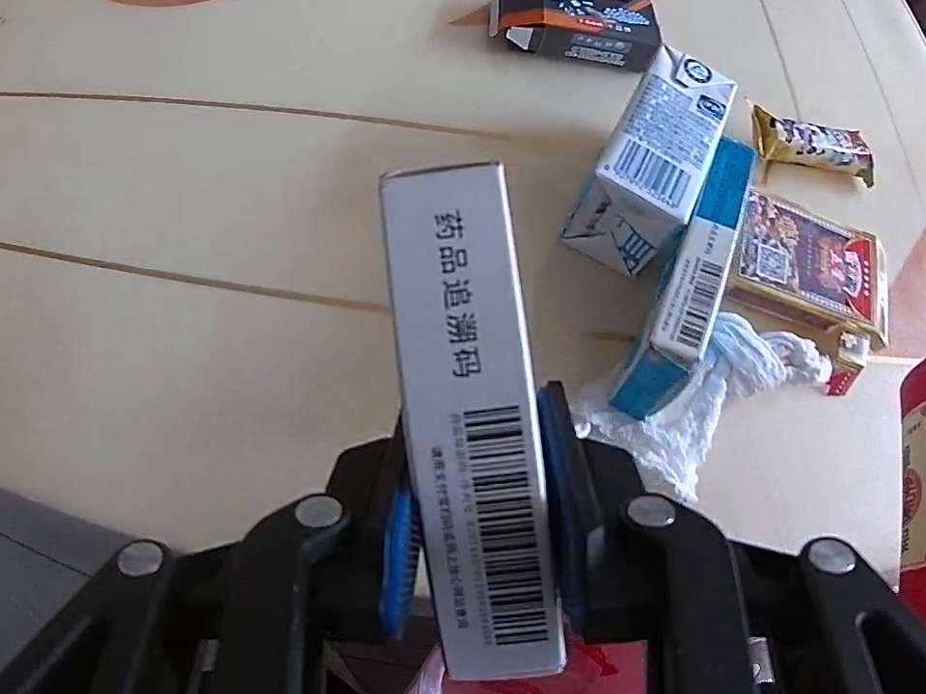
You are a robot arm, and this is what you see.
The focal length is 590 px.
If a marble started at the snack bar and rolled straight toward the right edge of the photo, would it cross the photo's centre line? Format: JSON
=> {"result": "no"}
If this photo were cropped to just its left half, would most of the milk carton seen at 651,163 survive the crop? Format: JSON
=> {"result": "no"}
